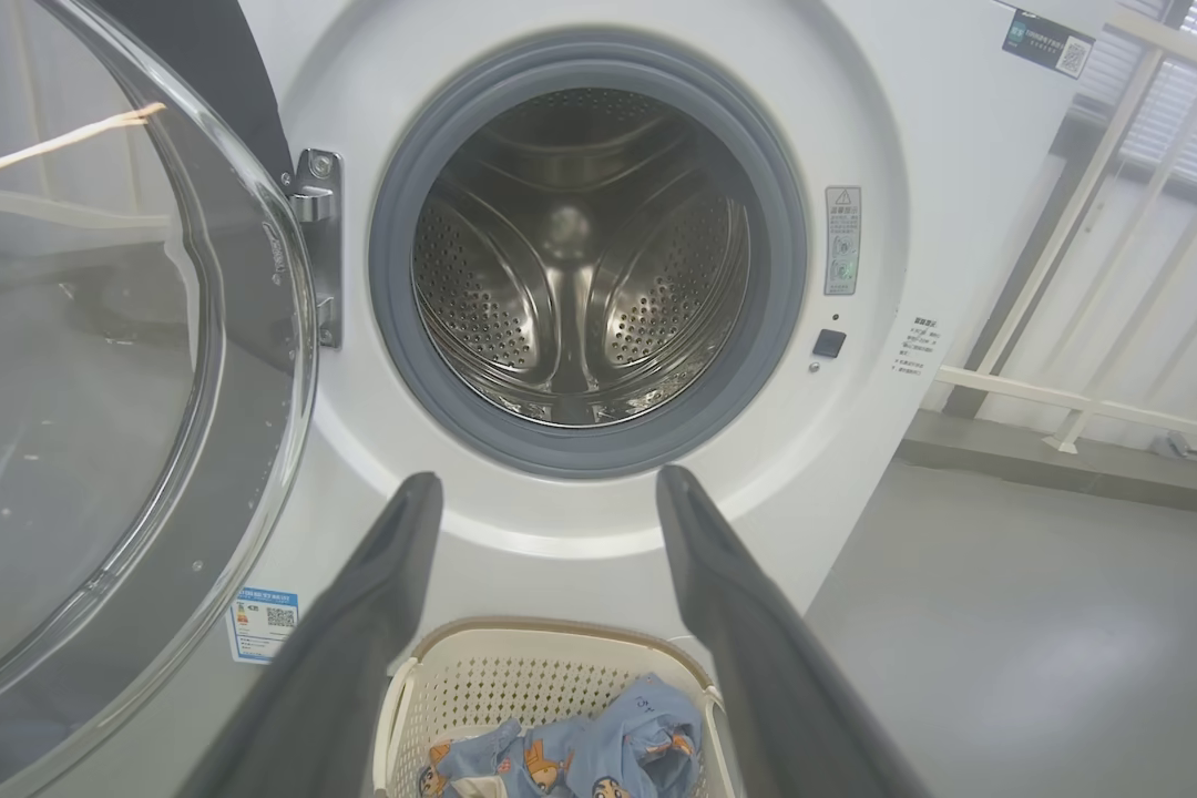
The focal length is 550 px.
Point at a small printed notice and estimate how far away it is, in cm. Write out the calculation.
Pixel: (921, 339)
Edges: (906, 373), (931, 319)
Size in the image = √((931 − 906)² + (373 − 319)²) = 60 px
Real size ≈ 4.5 cm
Distance = focal length × real size ÷ size in the image = 550 × 4.5 ÷ 60 = 41.2 cm
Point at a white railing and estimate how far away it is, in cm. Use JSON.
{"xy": [1127, 289], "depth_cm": 113.2}
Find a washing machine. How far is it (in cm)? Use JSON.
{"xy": [660, 286], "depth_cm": 42.4}
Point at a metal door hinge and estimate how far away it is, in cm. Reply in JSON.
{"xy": [315, 186], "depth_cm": 33.5}
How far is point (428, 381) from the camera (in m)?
0.410
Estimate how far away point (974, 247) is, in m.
0.384
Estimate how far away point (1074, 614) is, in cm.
87.3
